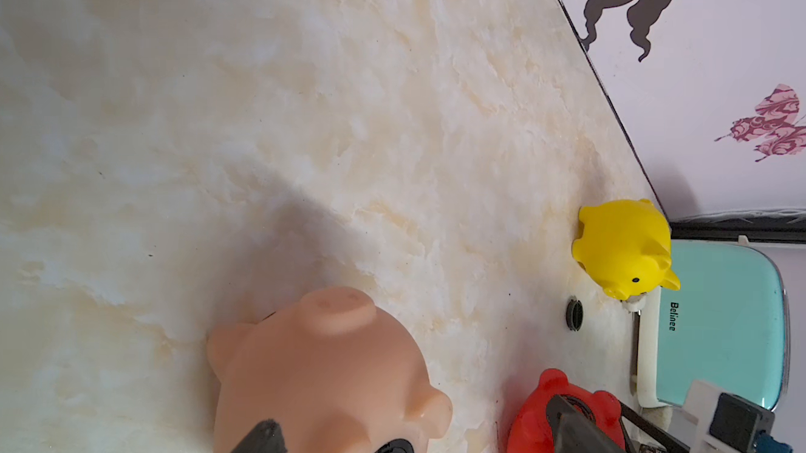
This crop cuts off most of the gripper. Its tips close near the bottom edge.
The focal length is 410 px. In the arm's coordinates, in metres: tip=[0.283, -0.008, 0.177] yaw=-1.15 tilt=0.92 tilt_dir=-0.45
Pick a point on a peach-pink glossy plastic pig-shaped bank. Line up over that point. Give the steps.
Peach-pink glossy plastic pig-shaped bank: at (328, 370)
Going straight down, the gripper lands at: (190, 334)
Offset right in the image ≈ 0.026 m
Offset up in the image ≈ -0.005 m
Image right, in the arm's axes = (cos(yaw), sin(yaw)) = (cos(-1.15), sin(-1.15)) = (0.408, -0.913)
Image up, in the arm's axes = (-sin(yaw), cos(yaw)) = (0.913, 0.408)
Move = offset right × image right + offset up × image up = 0.026 × (0.408, -0.913) + (-0.005) × (0.913, 0.408) = (0.006, -0.026) m
Goal = tip + move = (0.283, -0.008) + (0.006, -0.026) = (0.289, -0.034) m
Length of the move = √(0.006² + (-0.026)²) = 0.027 m
Lined up to begin with (within 0.02 m)? 0.027 ≥ 0.02, so no
